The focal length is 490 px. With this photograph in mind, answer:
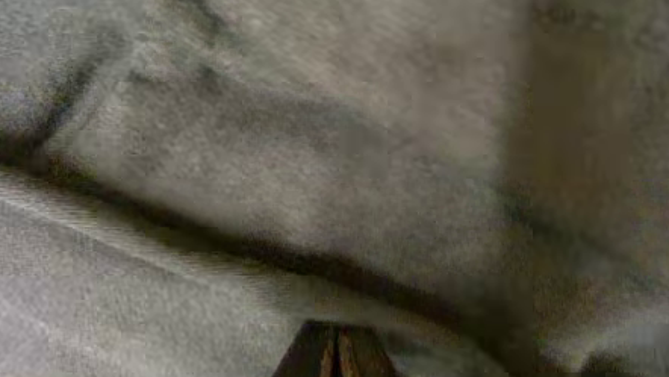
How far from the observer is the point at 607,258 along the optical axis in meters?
0.087

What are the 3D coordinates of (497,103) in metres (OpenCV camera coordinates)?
(0.028, -0.015, 0.084)

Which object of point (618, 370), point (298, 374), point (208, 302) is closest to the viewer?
point (298, 374)

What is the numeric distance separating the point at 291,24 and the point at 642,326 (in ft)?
0.267

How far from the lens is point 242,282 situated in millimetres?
104

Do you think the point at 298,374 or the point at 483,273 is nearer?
the point at 298,374

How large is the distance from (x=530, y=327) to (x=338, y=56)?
0.203 feet

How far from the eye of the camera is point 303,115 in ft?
0.311

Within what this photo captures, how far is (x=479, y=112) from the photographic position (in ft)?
0.280

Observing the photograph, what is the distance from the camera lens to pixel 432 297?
0.099 m

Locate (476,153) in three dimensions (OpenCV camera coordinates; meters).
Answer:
(0.025, -0.006, 0.088)

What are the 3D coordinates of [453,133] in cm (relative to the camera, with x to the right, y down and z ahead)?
(2.1, -1.0, 8.7)

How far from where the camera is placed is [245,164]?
0.099 meters

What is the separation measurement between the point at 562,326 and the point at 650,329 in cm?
1.4

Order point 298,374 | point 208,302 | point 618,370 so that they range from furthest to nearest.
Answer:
point 208,302
point 618,370
point 298,374

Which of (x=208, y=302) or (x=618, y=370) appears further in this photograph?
(x=208, y=302)

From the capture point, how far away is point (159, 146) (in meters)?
0.103

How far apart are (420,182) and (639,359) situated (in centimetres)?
5.0

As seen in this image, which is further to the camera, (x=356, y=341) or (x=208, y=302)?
(x=208, y=302)

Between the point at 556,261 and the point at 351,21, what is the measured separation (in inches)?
2.24

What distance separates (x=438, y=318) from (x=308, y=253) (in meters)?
0.029

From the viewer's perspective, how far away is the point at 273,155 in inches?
3.82

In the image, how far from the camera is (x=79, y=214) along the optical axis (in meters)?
0.111
